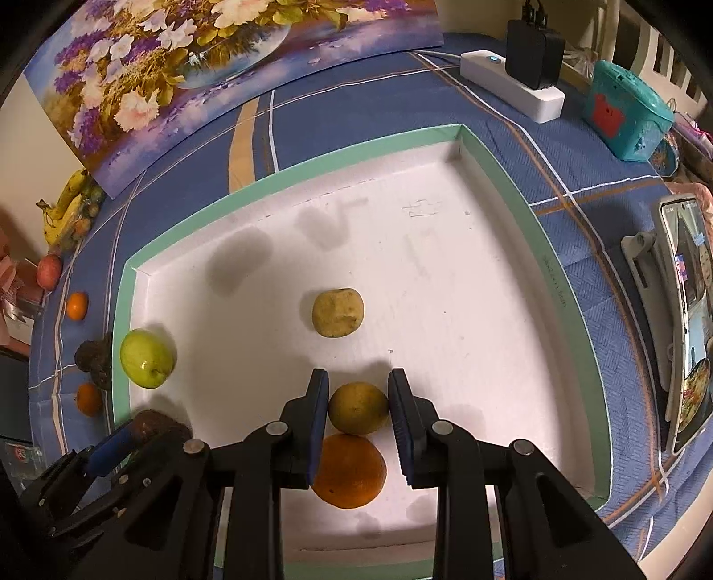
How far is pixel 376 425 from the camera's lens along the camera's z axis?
111 millimetres

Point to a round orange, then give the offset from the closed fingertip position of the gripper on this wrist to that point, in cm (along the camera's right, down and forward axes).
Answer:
(349, 472), offset (-0.4, 2.9, -3.6)

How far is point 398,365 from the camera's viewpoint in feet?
0.431

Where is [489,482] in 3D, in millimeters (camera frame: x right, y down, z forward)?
(40, 53, 63)

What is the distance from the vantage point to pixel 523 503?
0.044 metres

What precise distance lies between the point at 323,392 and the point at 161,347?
0.121 metres

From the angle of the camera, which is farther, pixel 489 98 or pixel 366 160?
pixel 489 98

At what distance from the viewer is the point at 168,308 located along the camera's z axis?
0.180 metres

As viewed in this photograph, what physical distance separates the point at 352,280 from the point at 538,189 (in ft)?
0.467

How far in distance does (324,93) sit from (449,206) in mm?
204

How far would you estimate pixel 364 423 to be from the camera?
0.353 ft

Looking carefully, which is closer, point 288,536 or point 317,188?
point 288,536

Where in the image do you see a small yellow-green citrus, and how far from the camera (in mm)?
[358, 408], 108 mm

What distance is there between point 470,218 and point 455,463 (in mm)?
134

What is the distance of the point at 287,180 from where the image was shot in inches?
6.37

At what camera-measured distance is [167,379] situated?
161 mm

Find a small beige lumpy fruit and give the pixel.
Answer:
[338, 312]

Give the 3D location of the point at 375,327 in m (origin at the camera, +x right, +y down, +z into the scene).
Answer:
(0.010, 0.011, 0.140)

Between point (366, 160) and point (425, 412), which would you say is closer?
point (425, 412)

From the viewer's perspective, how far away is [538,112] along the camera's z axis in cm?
15.8
